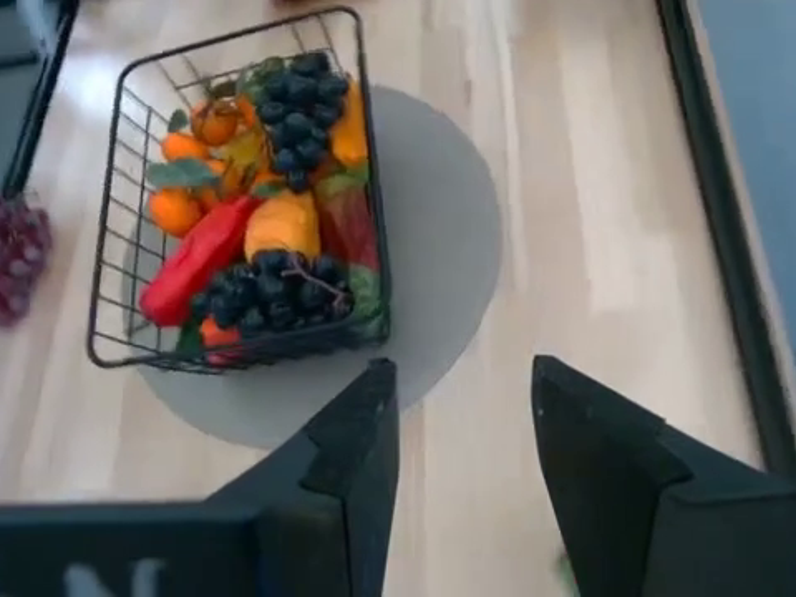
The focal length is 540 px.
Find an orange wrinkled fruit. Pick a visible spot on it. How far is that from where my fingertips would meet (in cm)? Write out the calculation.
Where the fingertips would meet: pixel (466, 388), depth ≈ 10.9 cm
Orange wrinkled fruit: pixel (176, 213), depth ≈ 43.8 cm
Forward = object depth − fingertip depth = 43.8 − 10.9 = 32.9 cm
Right of the fingertips ≈ -20.6 cm
Down from the fingertips ≈ -8.8 cm
Distance = √(forward² + right² + down²) = √(32.9² + (-20.6)² + (-8.8)²) = 39.8 cm
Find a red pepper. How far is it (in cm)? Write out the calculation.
Pixel: (209, 247)
Opposite edges: (151, 319), (251, 197)
Size in pixels = √((251 − 151)² + (319 − 197)²) = 158 px
Physical size ≈ 12.5 cm
Distance = focal length × physical size ÷ size in pixels = 540 × 12.5 ÷ 158 = 42.7 cm
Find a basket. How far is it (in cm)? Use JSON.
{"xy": [158, 98], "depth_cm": 62.9}
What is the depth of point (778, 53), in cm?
139.5
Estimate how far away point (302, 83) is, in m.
0.422
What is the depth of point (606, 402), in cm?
8.3
